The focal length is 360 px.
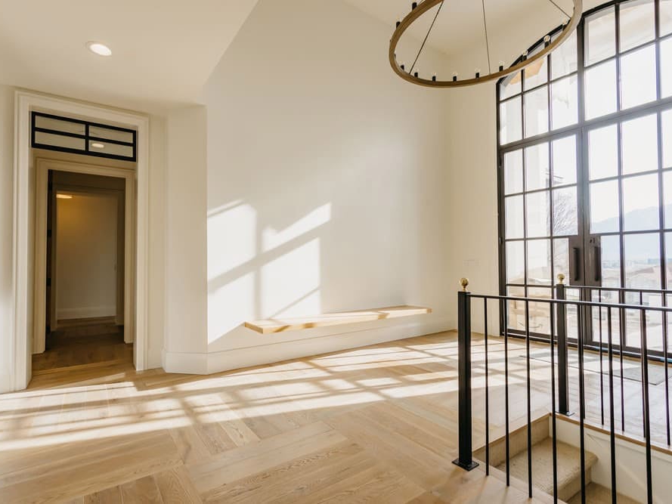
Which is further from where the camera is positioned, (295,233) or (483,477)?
(295,233)

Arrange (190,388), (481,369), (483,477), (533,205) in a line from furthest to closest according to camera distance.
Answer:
(533,205), (481,369), (190,388), (483,477)

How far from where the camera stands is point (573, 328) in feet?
14.6

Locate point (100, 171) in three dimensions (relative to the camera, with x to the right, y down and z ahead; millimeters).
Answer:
(-2655, -911, 3920)

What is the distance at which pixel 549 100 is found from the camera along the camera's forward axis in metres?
4.68

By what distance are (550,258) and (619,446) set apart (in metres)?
2.57

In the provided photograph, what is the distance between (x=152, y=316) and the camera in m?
3.51

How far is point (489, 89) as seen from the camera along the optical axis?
16.8ft

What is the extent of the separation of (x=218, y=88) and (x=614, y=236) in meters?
4.50

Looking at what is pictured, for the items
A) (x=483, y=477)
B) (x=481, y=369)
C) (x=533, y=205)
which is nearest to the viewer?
(x=483, y=477)

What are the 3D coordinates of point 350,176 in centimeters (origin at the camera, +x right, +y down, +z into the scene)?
(17, -95, 451)

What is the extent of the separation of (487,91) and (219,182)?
3995 mm

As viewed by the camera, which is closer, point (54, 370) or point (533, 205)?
point (54, 370)

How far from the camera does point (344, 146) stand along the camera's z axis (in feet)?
14.6

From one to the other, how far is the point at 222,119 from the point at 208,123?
0.54ft

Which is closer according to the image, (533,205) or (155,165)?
(155,165)

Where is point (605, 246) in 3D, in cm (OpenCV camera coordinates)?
(300, -6, 416)

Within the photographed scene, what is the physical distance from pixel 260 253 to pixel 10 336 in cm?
221

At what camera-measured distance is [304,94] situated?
411 cm

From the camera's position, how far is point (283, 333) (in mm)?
3865

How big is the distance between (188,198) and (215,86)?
1133mm

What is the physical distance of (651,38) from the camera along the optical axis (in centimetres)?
392

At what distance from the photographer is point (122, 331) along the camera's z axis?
5.24 metres
